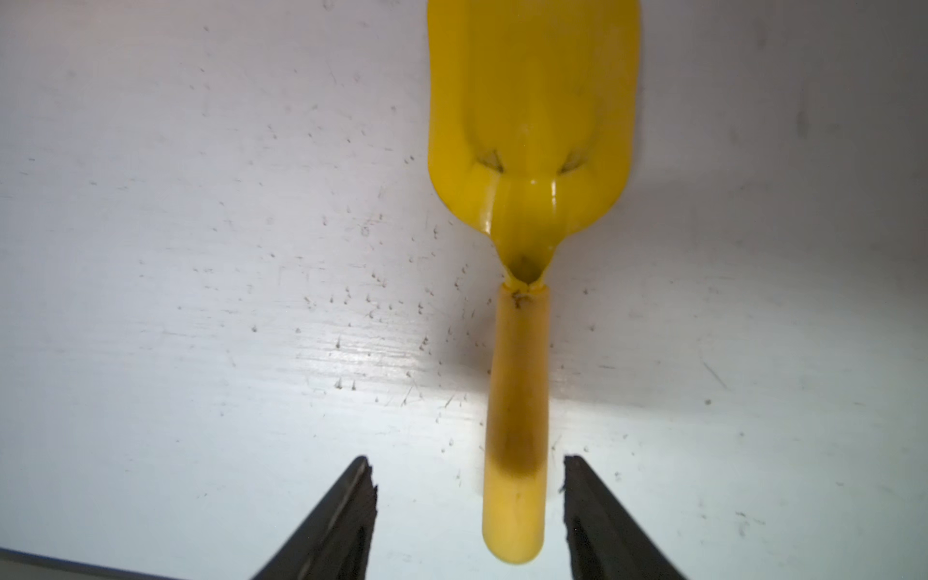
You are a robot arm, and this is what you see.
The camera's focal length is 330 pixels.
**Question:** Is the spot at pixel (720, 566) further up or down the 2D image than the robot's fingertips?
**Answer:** down

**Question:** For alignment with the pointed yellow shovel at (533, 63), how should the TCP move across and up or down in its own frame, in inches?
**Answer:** 0.8 in to the right / 3.9 in up

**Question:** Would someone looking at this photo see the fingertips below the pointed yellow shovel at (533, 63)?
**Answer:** yes

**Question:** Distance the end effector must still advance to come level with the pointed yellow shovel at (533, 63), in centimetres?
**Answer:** 4.8 cm

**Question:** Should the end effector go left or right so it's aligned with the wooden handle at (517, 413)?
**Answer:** right

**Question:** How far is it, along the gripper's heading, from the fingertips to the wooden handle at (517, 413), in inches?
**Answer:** 0.7 in

